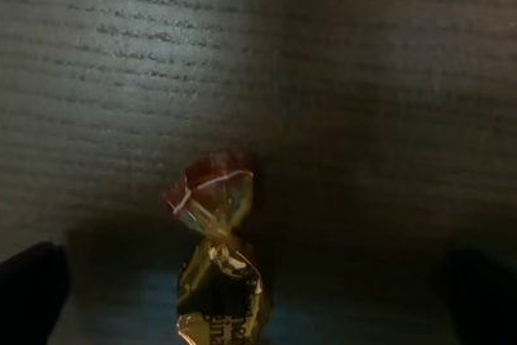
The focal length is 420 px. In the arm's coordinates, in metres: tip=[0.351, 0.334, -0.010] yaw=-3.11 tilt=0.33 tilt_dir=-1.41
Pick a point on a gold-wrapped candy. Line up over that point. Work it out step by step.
Gold-wrapped candy: at (225, 304)
Going straight down, the gripper lands at: (260, 246)
Gap right in the picture: about -0.006 m
Gap up in the picture: about -0.007 m
Picture right, in the arm's axes = (cos(yaw), sin(yaw)) = (cos(-3.11), sin(-3.11)) = (-1.000, -0.032)
Picture up, in the arm's axes = (-sin(yaw), cos(yaw)) = (0.032, -1.000)
Move = gap right * picture right + gap up * picture up = -0.006 * (-1.000, -0.032) + (-0.007) * (0.032, -1.000) = (0.006, 0.007) m
New position = tip + move = (0.351, 0.334) + (0.006, 0.007) = (0.357, 0.341) m
Length of the move = sqrt(0.006^2 + 0.007^2) = 0.009 m
Already lined up (within 0.02 m)? 0.009 < 0.02, so yes
